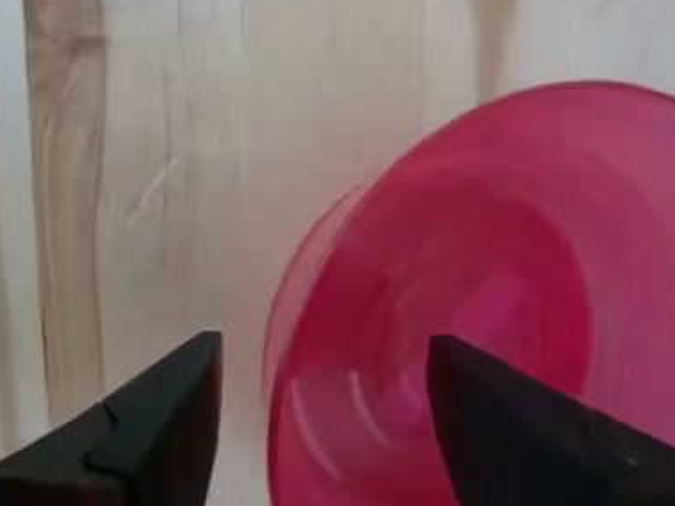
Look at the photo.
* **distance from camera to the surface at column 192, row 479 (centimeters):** 8.4
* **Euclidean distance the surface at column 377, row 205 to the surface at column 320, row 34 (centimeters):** 4.1
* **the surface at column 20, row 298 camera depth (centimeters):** 11.5
